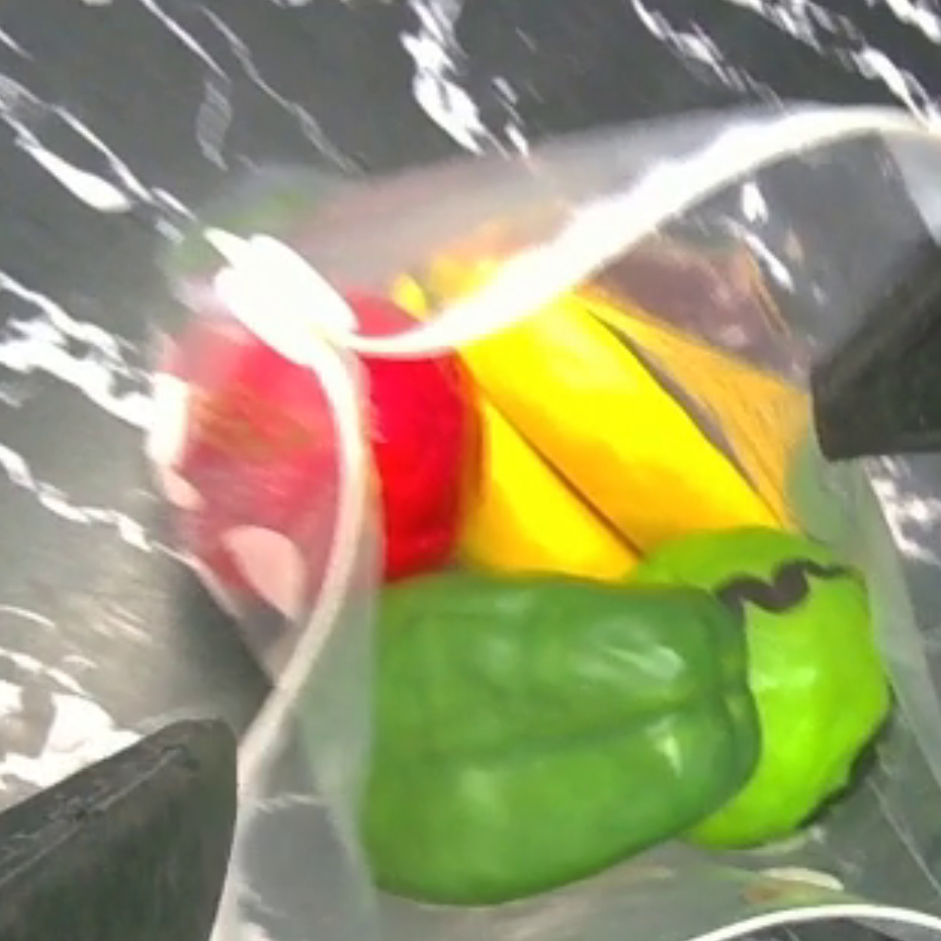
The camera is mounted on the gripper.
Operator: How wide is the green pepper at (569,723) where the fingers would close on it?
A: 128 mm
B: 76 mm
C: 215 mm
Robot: B
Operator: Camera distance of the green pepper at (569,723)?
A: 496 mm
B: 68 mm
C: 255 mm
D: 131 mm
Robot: C
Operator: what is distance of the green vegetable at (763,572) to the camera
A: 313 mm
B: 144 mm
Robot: A
